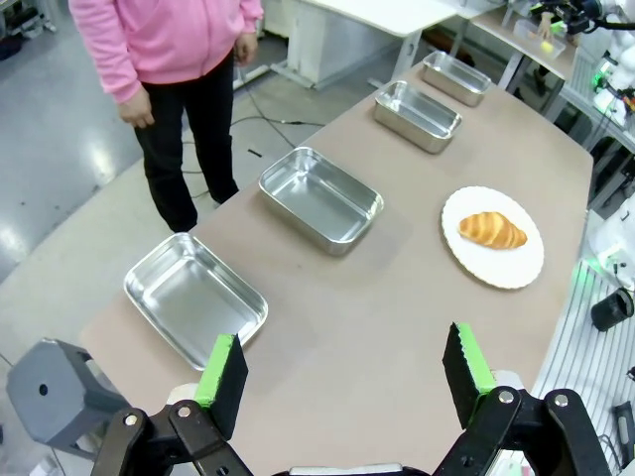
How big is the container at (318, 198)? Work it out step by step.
Physical size ≈ 18.8 cm
Edge pixels: (273, 166), (365, 232)
Size in the image = √((365 - 273)² + (232 - 166)²) = 113 px
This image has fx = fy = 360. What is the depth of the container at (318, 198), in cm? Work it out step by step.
Depth = focal length · physical size / size in the image = 360 · 18.8 / 113 = 59.9 cm
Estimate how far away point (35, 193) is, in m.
1.603
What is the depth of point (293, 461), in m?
0.401
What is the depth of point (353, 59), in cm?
231.2
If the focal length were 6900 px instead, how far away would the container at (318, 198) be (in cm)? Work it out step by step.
Depth = focal length · physical size / size in the image = 6900 · 18.8 / 113 = 1148.0 cm
